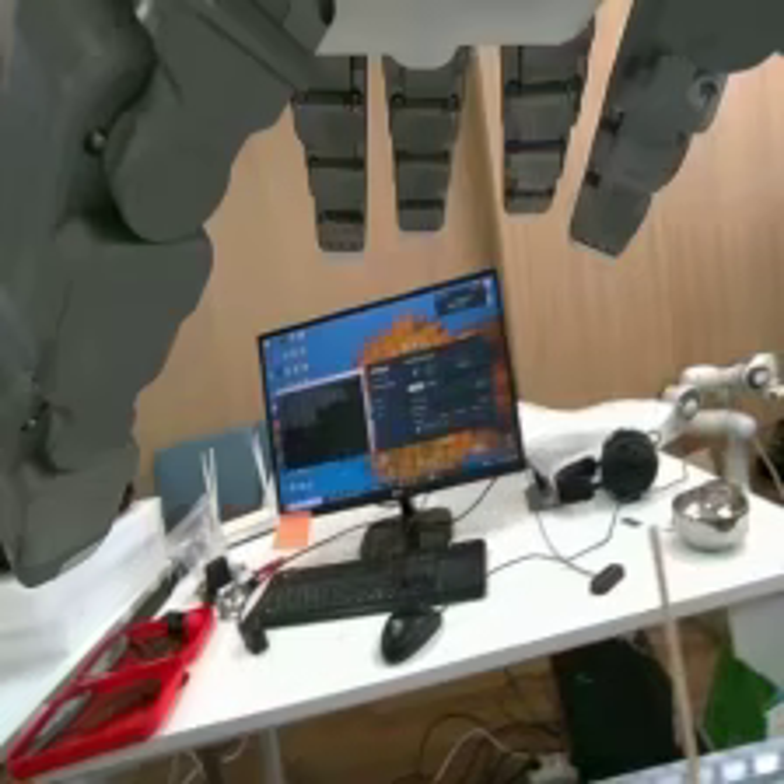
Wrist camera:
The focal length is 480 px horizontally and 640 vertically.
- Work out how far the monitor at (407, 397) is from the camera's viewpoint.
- 1036 mm.
